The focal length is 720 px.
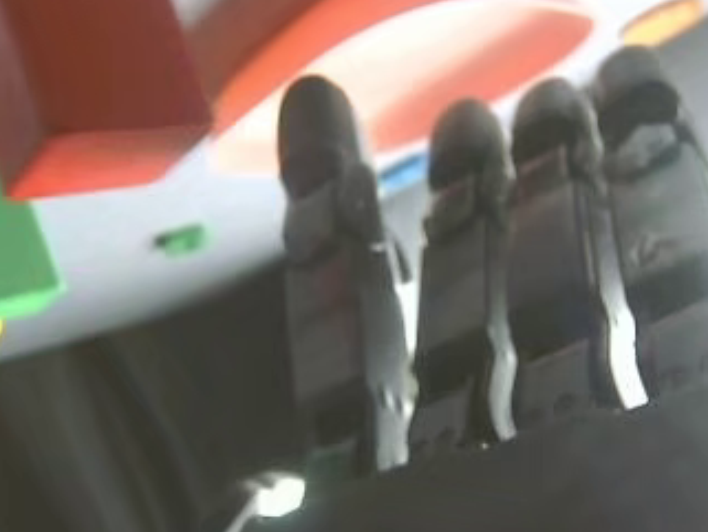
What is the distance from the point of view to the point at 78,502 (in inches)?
29.04

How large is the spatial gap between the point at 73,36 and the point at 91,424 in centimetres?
71.7

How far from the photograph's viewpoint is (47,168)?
4.67 inches

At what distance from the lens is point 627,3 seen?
1.083ft

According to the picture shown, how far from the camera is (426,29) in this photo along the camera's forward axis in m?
0.29

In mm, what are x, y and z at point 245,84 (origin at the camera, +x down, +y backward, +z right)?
(-56, -239, -33)

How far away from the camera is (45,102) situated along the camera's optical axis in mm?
110

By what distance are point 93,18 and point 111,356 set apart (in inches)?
28.47

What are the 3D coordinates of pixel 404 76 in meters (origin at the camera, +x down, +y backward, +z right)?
(-0.080, -0.317, 0.022)

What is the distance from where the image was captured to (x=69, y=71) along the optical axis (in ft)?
0.37

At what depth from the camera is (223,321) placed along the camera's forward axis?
2.696 ft

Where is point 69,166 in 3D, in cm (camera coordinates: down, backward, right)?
(-1.5, -12.1, -4.4)

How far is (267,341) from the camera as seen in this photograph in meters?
0.82

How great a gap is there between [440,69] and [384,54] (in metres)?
0.03

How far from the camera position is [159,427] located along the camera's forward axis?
0.78 m
